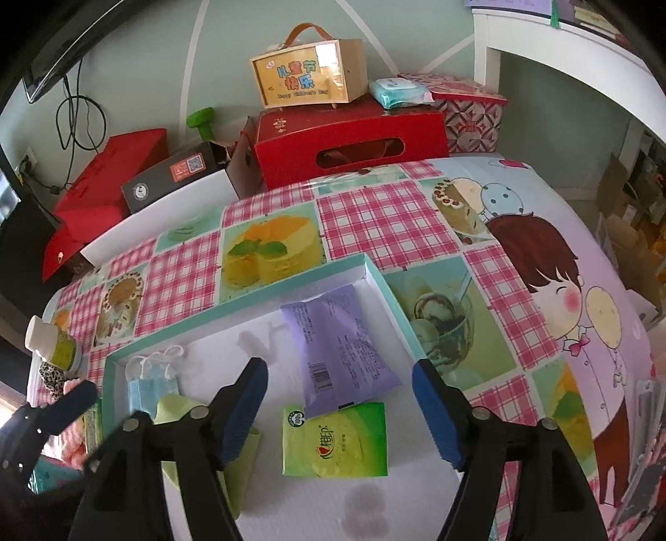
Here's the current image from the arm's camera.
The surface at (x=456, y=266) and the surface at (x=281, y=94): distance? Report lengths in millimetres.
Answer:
464 mm
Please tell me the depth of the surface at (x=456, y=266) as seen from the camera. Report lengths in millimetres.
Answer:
212 mm
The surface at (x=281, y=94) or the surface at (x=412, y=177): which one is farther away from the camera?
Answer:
The surface at (x=281, y=94)
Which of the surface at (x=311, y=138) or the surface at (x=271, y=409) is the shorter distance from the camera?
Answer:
The surface at (x=271, y=409)
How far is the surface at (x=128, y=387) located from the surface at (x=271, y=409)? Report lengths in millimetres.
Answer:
173 mm
